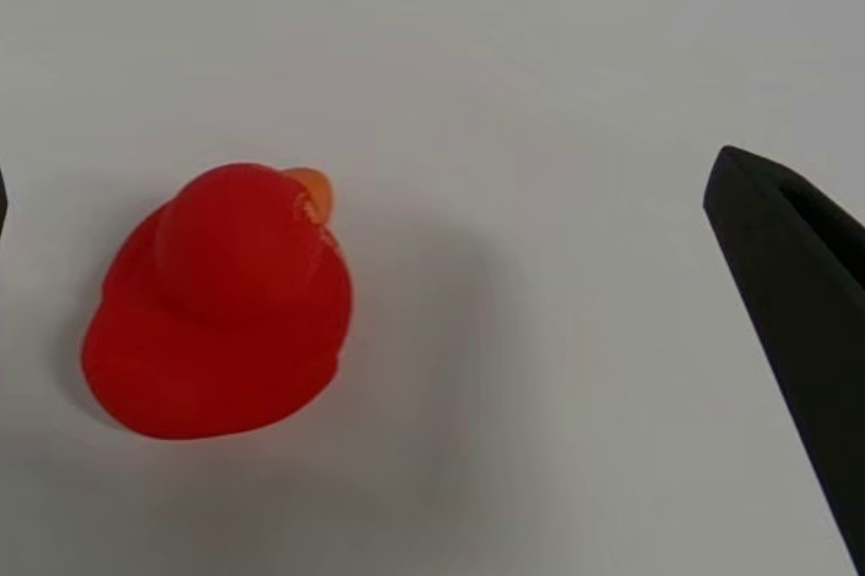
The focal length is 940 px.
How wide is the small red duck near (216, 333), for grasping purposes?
0.045m.
